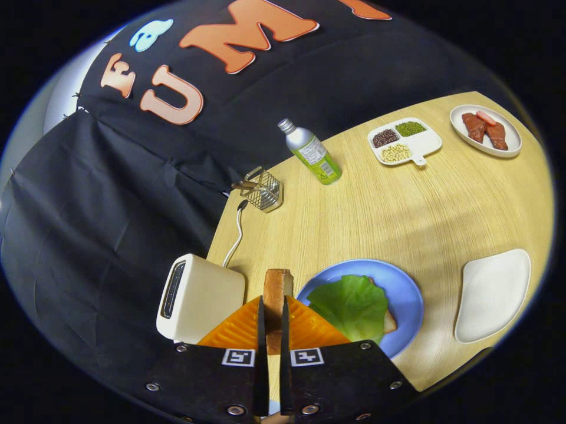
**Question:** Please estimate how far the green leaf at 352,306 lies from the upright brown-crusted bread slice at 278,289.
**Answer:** About 15.0 centimetres apart.

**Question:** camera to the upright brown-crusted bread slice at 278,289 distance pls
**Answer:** 13.3 centimetres from the camera.

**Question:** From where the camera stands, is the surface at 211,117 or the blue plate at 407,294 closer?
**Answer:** It's the blue plate at 407,294.

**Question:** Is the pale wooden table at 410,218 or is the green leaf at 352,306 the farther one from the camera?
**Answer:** It's the pale wooden table.

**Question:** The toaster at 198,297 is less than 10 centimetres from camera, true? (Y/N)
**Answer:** N

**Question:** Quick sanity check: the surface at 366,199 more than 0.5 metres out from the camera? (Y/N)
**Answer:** N

